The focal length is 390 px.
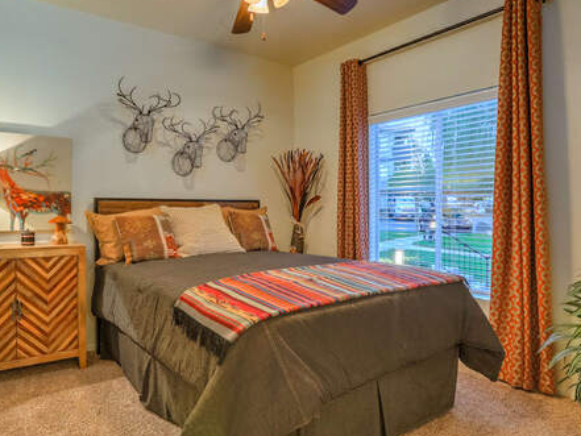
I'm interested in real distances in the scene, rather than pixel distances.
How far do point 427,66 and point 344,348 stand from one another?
2.65m

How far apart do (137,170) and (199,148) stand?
26.9 inches

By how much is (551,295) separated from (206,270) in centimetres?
222

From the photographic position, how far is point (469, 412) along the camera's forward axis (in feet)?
7.88

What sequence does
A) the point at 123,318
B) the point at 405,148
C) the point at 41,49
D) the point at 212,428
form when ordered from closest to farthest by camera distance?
the point at 212,428 → the point at 123,318 → the point at 41,49 → the point at 405,148

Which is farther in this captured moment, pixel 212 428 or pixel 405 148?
pixel 405 148

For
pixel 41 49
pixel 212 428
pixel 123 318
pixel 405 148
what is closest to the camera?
pixel 212 428

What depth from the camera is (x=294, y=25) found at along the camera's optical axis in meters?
3.52

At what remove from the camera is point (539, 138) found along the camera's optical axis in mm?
2742

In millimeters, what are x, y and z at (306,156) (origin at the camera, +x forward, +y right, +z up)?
(4328, 145, 676)

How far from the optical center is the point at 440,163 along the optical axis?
348 cm

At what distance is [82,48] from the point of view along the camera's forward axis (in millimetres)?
3035

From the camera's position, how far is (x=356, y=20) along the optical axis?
3514mm

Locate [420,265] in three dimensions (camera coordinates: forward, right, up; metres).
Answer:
(3.66, 1.11, -0.41)

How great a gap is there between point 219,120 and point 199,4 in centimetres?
115

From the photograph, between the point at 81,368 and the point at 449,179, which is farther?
the point at 449,179

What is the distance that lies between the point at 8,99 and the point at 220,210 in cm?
190

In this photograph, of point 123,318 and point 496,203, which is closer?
point 123,318

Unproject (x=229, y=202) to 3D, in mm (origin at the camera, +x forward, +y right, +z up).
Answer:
(3994, -642, 165)

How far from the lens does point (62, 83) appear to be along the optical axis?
2.95 m

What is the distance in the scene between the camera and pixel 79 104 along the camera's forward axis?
3036mm

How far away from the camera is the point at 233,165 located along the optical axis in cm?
408

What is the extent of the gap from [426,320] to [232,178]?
8.26 ft
